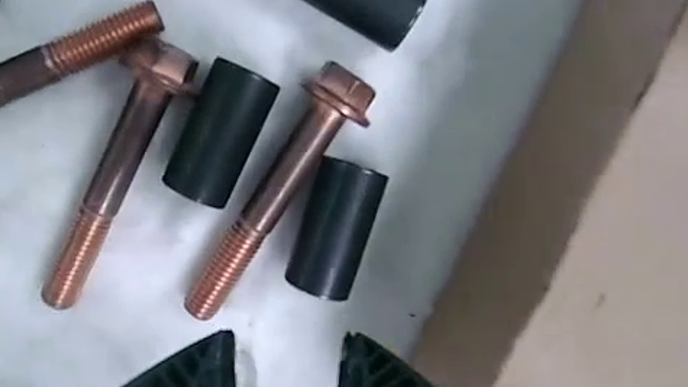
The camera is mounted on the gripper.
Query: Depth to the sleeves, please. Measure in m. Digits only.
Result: 0.156
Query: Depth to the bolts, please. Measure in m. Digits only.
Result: 0.163
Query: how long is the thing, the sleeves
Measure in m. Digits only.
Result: 0.033
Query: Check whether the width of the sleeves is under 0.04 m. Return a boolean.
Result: True
